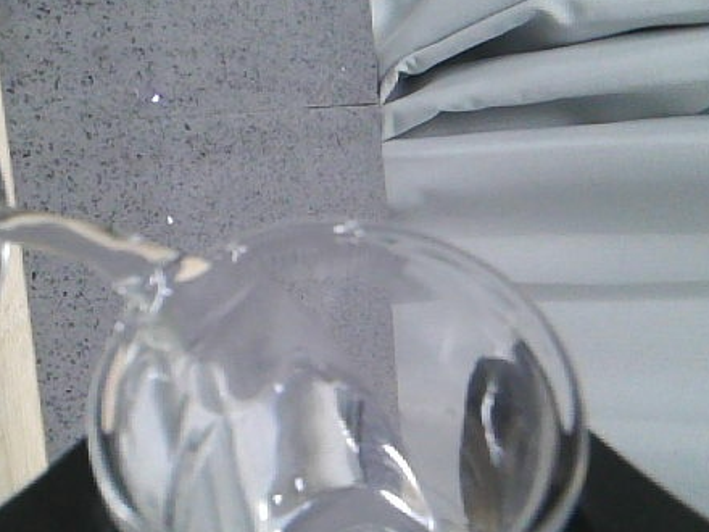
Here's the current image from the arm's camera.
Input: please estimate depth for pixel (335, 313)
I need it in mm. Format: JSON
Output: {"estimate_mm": 126}
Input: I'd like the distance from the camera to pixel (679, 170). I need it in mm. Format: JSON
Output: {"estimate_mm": 476}
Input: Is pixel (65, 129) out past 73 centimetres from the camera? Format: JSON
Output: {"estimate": false}
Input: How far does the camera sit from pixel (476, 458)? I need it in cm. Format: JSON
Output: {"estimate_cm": 11.3}
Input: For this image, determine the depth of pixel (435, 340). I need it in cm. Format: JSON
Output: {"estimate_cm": 14.8}
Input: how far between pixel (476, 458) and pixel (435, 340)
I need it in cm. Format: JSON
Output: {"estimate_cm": 3.7}
